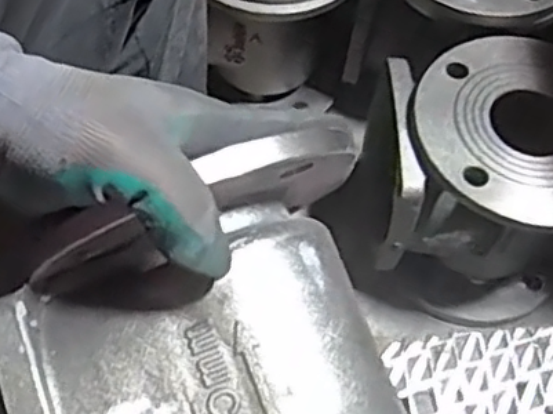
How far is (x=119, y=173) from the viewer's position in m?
0.291

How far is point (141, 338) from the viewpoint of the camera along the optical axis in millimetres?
346

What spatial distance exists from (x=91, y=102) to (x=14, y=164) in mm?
40

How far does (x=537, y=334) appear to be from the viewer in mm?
544

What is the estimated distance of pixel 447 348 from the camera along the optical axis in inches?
20.88

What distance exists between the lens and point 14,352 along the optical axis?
337mm

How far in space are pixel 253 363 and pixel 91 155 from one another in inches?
4.44

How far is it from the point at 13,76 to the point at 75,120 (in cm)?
3.6

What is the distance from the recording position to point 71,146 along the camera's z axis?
0.296m

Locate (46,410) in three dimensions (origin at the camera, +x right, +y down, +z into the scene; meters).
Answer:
(-0.095, 0.083, 0.334)

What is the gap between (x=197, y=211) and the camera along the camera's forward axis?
0.305 m

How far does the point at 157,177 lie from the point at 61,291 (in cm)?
10.7

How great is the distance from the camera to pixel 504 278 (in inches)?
29.44

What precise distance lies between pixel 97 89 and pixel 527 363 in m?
0.353

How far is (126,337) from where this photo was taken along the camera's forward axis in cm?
34.7

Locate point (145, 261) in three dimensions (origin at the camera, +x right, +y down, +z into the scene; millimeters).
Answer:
(-61, 25, 374)

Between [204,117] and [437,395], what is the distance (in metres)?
0.275

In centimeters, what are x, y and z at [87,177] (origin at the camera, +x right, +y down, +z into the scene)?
(-7.0, -1.1, 29.6)
